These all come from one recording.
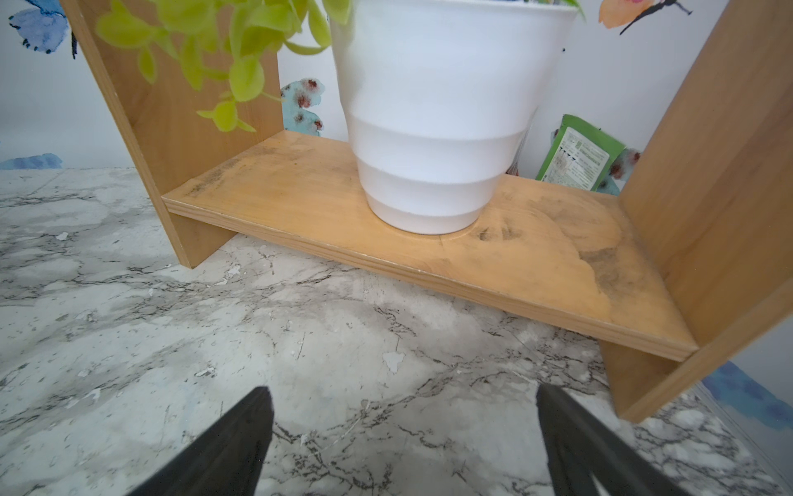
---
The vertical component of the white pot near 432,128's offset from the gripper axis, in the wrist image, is 3 inches up.
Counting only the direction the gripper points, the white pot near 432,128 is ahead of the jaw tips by 3 inches.
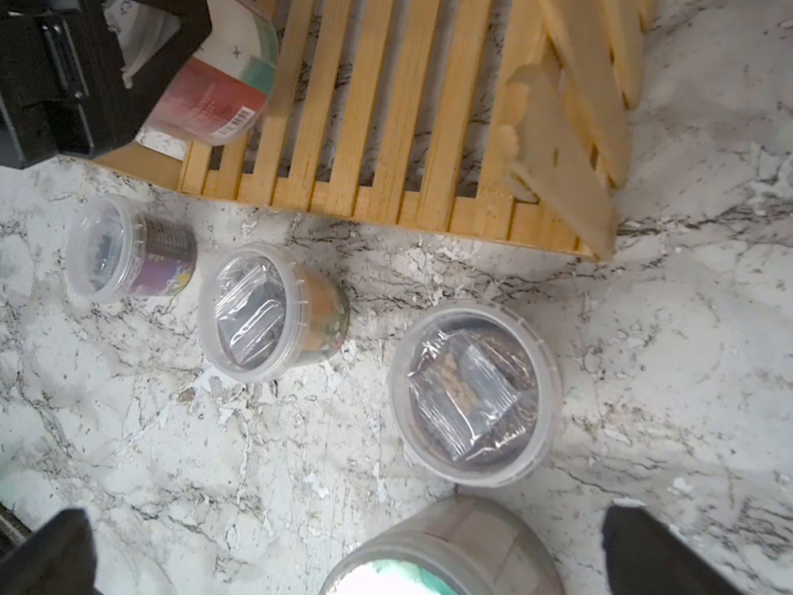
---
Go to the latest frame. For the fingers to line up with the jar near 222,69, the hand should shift 2 inches left.
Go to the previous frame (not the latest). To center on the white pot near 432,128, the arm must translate right.
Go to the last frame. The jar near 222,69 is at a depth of 11 inches.
